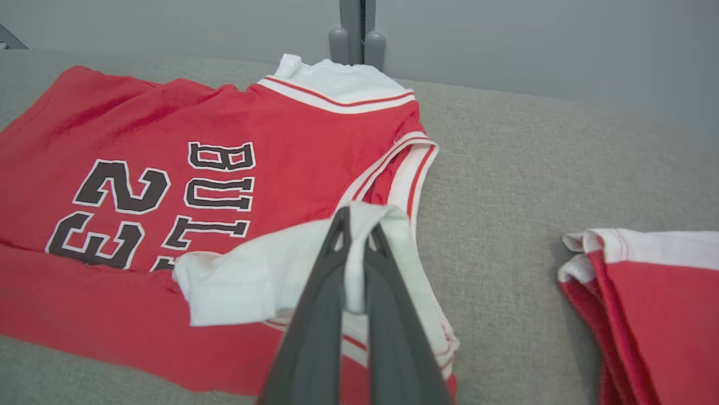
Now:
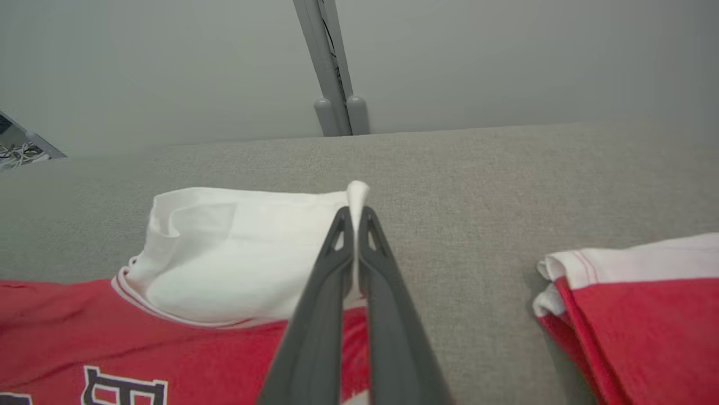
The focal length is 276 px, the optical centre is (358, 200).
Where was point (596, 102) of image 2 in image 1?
[612, 88]
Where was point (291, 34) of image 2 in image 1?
out of view
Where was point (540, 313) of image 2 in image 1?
[564, 279]
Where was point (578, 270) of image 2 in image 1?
[615, 246]
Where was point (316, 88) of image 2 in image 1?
[334, 15]
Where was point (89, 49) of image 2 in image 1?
out of view
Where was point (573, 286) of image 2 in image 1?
[608, 260]
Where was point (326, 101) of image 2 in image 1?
[342, 32]
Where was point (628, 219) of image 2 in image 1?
[644, 207]
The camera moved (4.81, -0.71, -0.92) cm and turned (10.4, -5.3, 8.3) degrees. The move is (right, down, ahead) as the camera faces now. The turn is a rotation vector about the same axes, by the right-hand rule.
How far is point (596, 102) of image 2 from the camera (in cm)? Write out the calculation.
Match in image 1: (612, 88)
Lens distortion: too large to triangulate
Depth ≈ 48.6 cm
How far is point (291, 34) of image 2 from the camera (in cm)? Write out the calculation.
Match in image 1: out of view, so can't triangulate
Depth ≈ 47.1 cm
